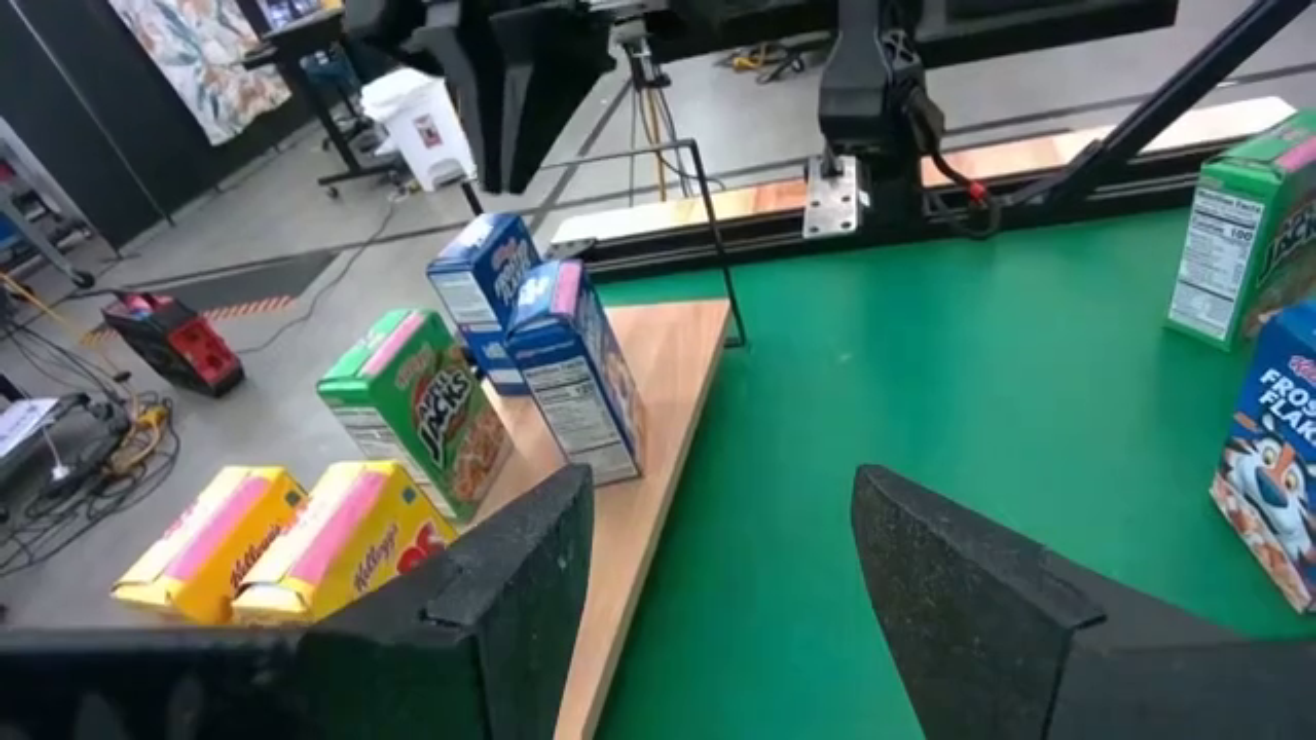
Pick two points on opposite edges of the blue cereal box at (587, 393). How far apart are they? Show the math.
Physical size ≈ 13.6 cm
Opposite edges: (529, 276), (630, 478)
Size in the image = √((630 - 529)² + (478 - 276)²) = 226 px
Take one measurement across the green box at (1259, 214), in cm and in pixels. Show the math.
Physical size ≈ 13.2 cm
Opposite edges: (1230, 348), (1280, 123)
Size in the image = √((1280 - 1230)² + (348 - 123)²) = 230 px
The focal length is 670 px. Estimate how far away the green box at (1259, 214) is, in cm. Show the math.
Distance from the camera = focal length × physical size / size in the image = 670 × 13.2 / 230 = 38.5 cm
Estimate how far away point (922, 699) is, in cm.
8.5
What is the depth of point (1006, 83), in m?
2.864
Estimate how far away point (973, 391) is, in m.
0.454
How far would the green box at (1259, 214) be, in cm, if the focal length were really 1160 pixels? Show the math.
Distance from the camera = focal length × physical size / size in the image = 1160 × 13.2 / 230 = 66.6 cm
